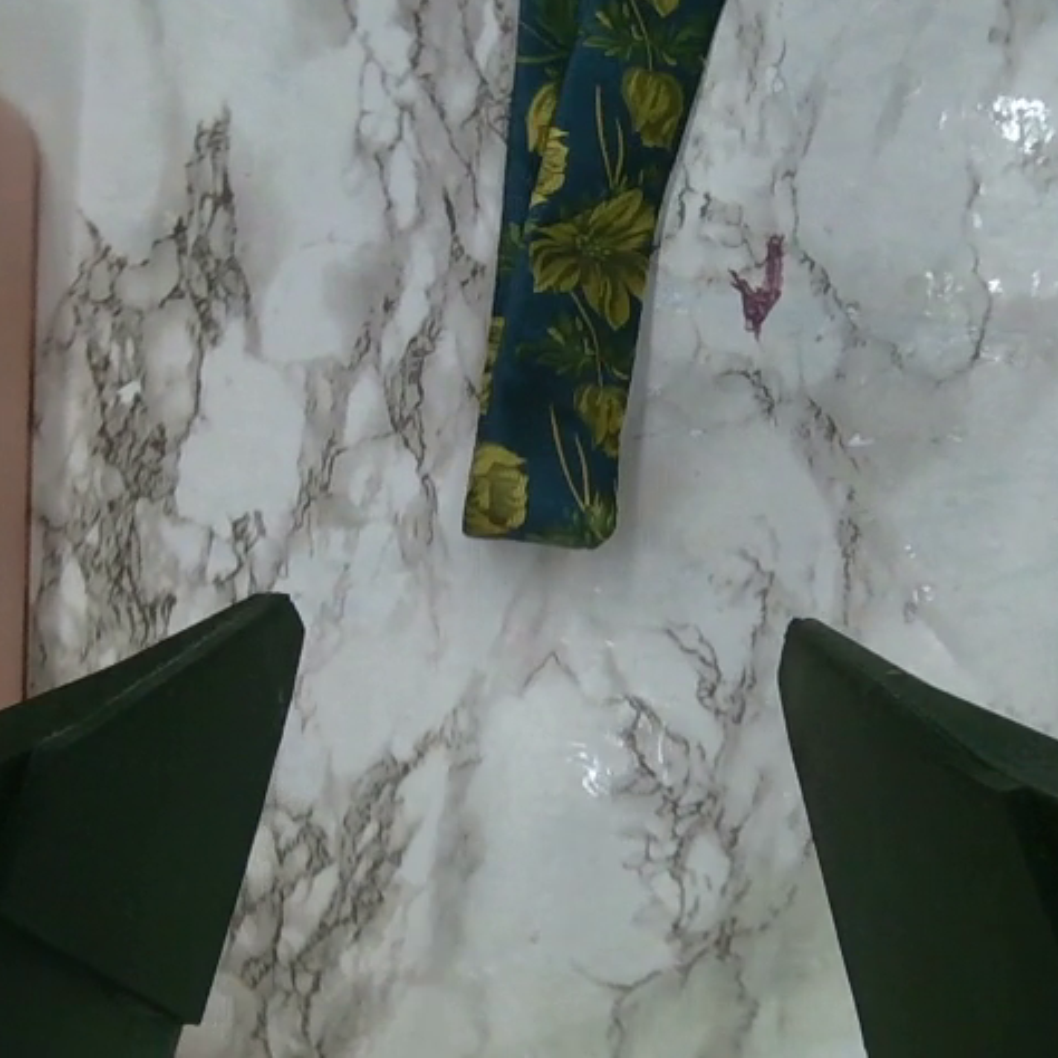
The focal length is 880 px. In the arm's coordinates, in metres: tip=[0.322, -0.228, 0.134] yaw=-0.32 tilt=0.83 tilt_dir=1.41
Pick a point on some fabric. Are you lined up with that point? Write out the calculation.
Fabric: pixel (608, 54)
Spot straight below the gripper: (605, 571)
Error right in the image ~ 0.005 m
Error up in the image ~ 0.137 m
Image right, in the arm's axes = (cos(yaw), sin(yaw)) = (cos(-0.32), sin(-0.32)) = (0.949, -0.315)
Image up, in the arm's axes = (-sin(yaw), cos(yaw)) = (0.315, 0.949)
Move = error right * image right + error up * image up = 0.005 * (0.949, -0.315) + 0.137 * (0.315, 0.949) = (0.048, 0.128) m
Goal = tip + move = (0.322, -0.228) + (0.048, 0.128) = (0.370, -0.100) m
Length of the move = sqrt(0.048**2 + 0.128**2) = 0.137 m
Lined up (within 0.02 m)? 0.137 >= 0.02, so no
